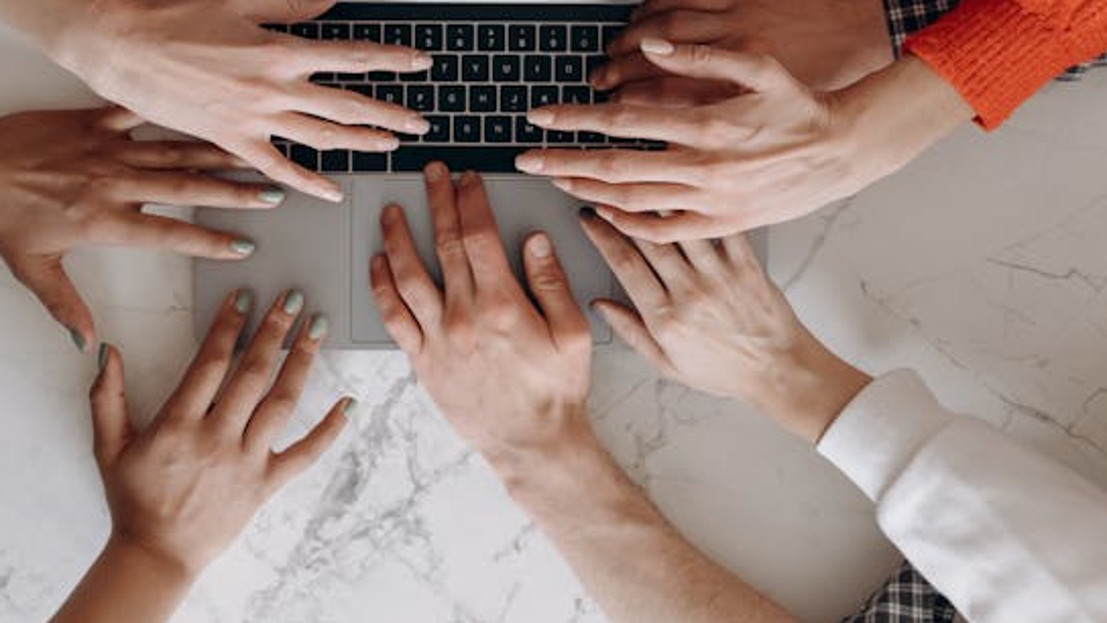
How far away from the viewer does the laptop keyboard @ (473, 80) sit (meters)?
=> I'd estimate 0.839 m.
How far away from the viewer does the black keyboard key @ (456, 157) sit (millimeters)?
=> I'd estimate 842 mm.
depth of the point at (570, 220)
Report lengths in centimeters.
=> 85.3 cm from the camera.
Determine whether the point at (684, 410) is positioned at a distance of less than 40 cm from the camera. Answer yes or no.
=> No
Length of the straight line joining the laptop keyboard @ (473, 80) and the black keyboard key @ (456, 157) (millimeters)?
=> Somewhere around 47 mm.
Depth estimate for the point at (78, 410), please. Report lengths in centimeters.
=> The point at (78, 410) sits about 86.5 cm away.
